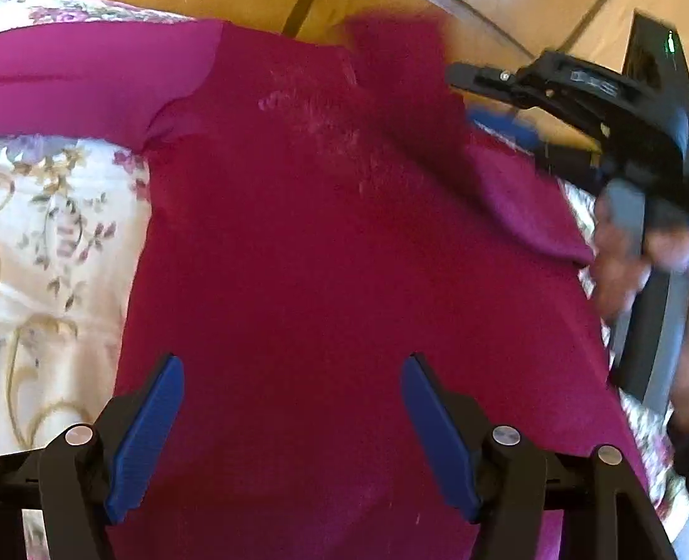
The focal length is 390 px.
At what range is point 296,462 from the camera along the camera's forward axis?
136 millimetres

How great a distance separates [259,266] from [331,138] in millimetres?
133

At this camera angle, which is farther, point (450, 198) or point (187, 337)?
point (450, 198)

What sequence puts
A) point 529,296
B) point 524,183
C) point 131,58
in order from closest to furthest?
1. point 131,58
2. point 529,296
3. point 524,183

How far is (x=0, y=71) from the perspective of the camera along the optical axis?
13.9 centimetres

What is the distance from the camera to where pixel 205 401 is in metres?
0.131

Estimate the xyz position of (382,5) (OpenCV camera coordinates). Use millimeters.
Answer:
(59, -341, 396)

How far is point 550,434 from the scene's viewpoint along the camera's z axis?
213mm

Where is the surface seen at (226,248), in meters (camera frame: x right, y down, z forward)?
(-0.054, -0.015, 0.171)

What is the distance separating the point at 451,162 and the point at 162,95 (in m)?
0.232

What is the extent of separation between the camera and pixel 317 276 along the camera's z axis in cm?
19.0

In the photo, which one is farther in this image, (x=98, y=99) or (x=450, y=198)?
(x=450, y=198)

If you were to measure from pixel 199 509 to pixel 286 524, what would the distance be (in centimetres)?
3.2

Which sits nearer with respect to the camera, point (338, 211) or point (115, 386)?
point (115, 386)

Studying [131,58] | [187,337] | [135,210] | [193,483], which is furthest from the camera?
[131,58]

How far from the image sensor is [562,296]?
31.0cm

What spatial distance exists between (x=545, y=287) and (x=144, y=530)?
1.060 feet

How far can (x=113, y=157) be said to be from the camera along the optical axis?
7.20 inches

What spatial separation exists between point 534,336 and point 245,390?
0.209 metres

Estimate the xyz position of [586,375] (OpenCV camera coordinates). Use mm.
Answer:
(198, 78, 263)

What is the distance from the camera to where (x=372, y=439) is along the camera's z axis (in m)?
0.157

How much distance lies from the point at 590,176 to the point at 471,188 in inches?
4.66

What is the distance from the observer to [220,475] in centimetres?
11.9
